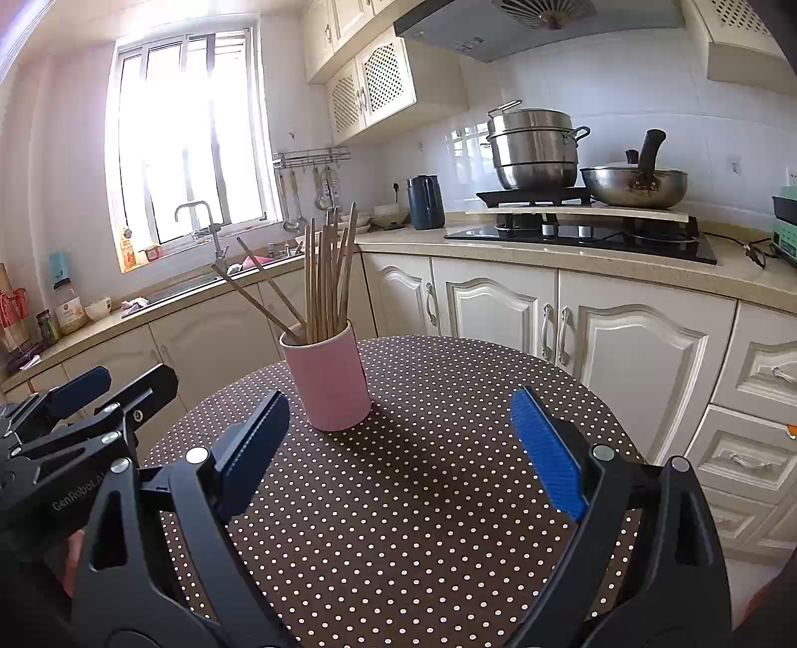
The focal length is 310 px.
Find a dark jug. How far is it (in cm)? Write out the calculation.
Location: (427, 215)
Edge pixels: (409, 203), (442, 200)
Span in pixels = √((442 - 409)² + (203 - 200)²) = 33 px
Real span ≈ 14.0 cm
Distance = focal length × real span / span in pixels = 310 × 14.0 / 33 = 131.5 cm
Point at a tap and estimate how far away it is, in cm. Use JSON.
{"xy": [214, 228], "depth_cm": 122.3}
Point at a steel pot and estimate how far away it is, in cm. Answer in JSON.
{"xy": [643, 185], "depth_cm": 49.1}
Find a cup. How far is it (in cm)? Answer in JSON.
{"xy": [328, 374], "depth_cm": 30.5}
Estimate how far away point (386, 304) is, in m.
1.221
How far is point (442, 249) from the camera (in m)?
0.863
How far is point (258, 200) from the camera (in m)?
1.546
